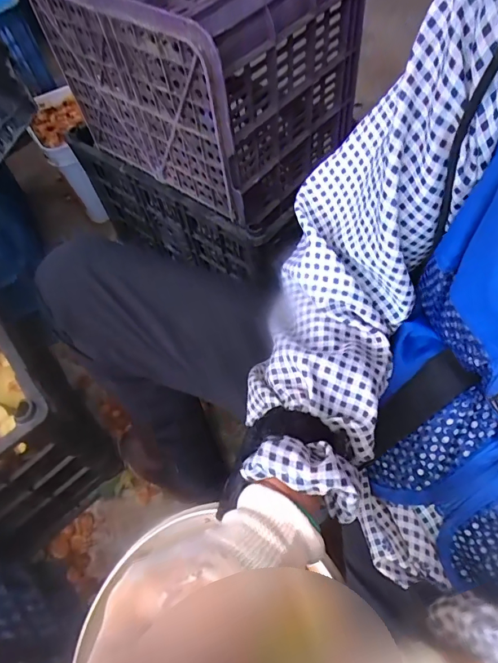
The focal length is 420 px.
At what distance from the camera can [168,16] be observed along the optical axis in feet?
1.412

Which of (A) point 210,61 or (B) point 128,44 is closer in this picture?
(A) point 210,61

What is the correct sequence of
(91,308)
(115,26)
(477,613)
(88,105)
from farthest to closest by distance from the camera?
(88,105)
(115,26)
(91,308)
(477,613)

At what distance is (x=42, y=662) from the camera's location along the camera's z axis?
1.624ft

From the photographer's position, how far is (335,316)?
0.302 metres

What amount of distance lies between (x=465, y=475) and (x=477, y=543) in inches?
1.93

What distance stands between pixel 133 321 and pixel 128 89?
0.363 metres

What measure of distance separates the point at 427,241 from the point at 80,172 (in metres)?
0.865

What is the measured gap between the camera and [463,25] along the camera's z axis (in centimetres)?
18.7

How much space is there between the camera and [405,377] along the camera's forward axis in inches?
12.82

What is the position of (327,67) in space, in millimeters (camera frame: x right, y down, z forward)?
(118, -399, 608)

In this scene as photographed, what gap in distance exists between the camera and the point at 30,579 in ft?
1.949

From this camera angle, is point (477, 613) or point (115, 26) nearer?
point (477, 613)

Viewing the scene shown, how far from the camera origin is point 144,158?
69.0cm

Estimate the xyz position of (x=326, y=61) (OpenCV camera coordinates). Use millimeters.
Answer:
(115, -403, 598)

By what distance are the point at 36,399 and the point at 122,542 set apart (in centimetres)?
31.3

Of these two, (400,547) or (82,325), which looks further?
(82,325)

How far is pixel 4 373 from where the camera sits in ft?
2.086

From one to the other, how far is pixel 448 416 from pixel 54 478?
0.542 metres

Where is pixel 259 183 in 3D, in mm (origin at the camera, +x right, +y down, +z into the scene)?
(16, -228, 634)

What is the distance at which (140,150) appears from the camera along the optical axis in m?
0.681

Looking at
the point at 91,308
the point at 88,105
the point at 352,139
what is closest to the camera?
the point at 352,139

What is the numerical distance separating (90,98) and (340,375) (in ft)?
2.122
